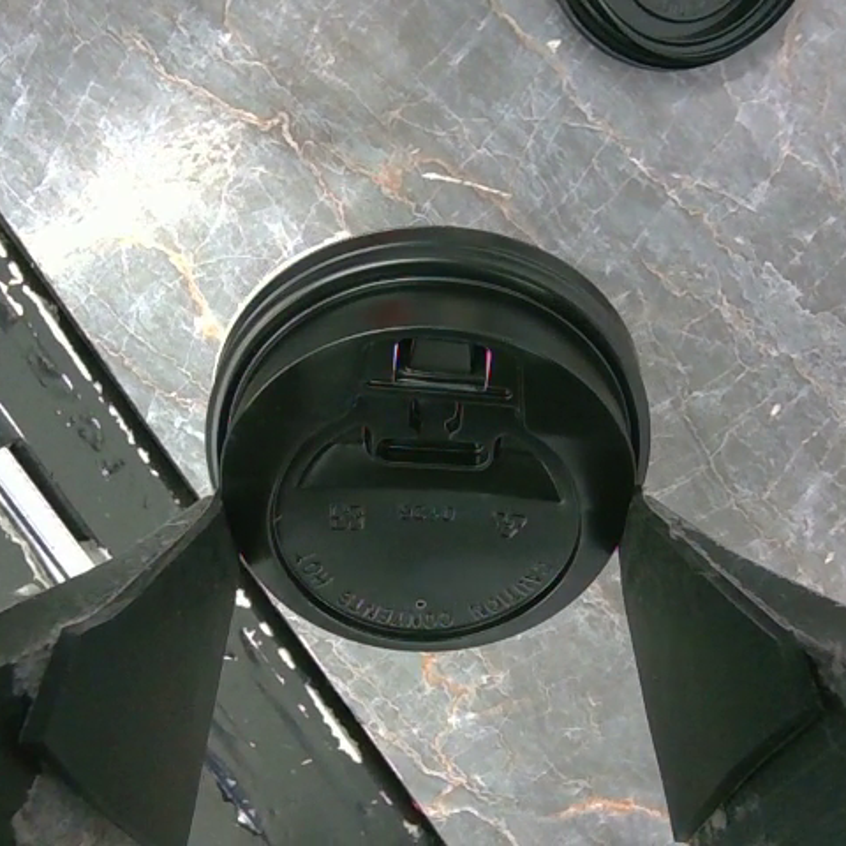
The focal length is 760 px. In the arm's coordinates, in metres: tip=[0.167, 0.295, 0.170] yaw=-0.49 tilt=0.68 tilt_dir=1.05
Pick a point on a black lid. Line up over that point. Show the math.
Black lid: pixel (429, 436)
Where the gripper would land: (430, 511)
Gap right in the image: about 0.000 m
Gap up in the image: about 0.018 m
Image right, in the arm's axes = (cos(yaw), sin(yaw)) = (cos(-0.49), sin(-0.49)) = (0.882, -0.471)
Image up, in the arm's axes = (-sin(yaw), cos(yaw)) = (0.471, 0.882)
Move = gap right * image right + gap up * image up = 0.000 * (0.882, -0.471) + 0.018 * (0.471, 0.882) = (0.008, 0.016) m
Goal = tip + move = (0.167, 0.295) + (0.008, 0.016) = (0.175, 0.311) m
Length of the move = sqrt(0.008^2 + 0.016^2) = 0.018 m
Lined up before the move (within 0.02 m)? 0.018 < 0.02, so yes
